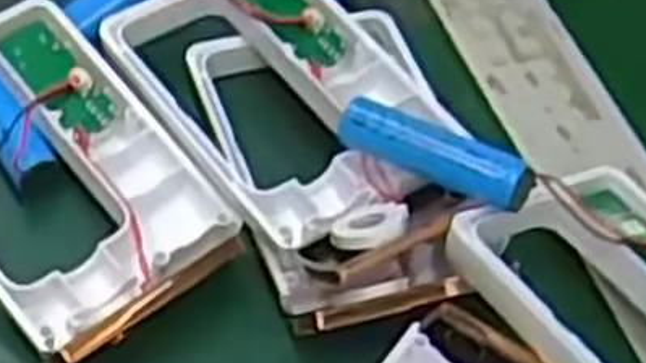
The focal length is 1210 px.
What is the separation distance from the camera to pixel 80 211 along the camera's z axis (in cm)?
33.9

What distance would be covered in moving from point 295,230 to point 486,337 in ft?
0.19

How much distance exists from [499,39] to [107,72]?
0.14 m

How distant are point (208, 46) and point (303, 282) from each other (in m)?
0.09

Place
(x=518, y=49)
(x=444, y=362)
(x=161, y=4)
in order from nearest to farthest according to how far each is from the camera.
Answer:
1. (x=444, y=362)
2. (x=161, y=4)
3. (x=518, y=49)

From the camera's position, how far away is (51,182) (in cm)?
34.0

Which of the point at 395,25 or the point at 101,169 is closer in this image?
the point at 101,169

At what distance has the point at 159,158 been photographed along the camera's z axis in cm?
34.4

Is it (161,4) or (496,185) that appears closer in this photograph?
(496,185)

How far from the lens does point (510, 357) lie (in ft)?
1.01

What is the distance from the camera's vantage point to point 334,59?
0.36 meters

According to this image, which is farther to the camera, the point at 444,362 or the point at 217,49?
the point at 217,49

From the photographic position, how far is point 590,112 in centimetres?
39.9

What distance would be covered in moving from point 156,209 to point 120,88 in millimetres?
37

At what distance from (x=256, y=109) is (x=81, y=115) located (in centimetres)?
7.0

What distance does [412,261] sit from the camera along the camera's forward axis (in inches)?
13.10

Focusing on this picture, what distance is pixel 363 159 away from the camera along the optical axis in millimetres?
334

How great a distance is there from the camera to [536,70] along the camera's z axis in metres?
0.40

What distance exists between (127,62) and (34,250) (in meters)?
0.06

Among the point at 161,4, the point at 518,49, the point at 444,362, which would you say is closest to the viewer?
the point at 444,362

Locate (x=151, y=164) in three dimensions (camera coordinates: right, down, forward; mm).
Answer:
(-49, -5, 343)

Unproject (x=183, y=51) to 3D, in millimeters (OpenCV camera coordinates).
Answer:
(-43, -40, 373)

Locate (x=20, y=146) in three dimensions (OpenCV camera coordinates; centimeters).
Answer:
(-8.4, -1.0, 33.2)
